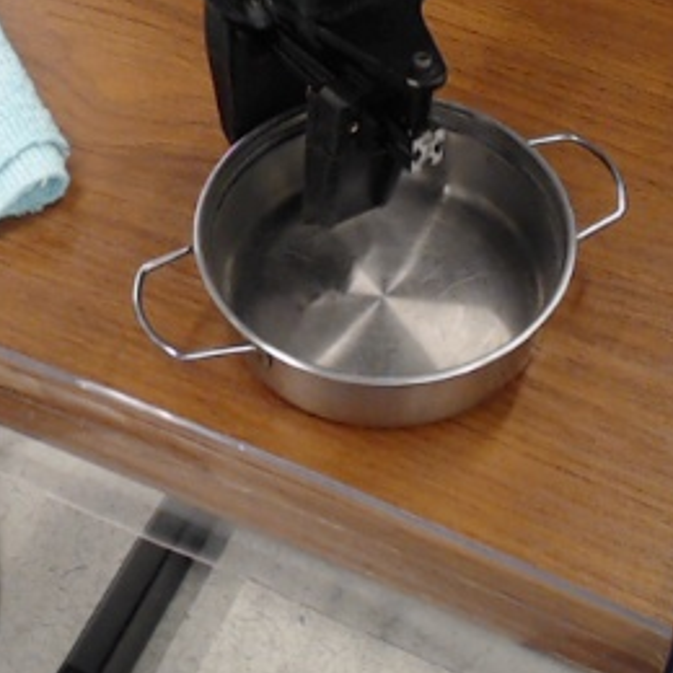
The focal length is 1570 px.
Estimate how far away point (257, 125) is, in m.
0.46
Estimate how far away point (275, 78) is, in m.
0.46
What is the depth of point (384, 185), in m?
0.44
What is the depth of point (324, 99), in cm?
40.3
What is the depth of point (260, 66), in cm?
45.1
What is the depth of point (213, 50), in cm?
44.8
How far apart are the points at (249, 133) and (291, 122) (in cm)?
1.5
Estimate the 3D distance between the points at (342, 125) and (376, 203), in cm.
4.5
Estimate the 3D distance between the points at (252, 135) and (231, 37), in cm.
3.8
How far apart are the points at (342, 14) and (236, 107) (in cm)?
6.4
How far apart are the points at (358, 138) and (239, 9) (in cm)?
5.6
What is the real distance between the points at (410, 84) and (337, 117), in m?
0.03
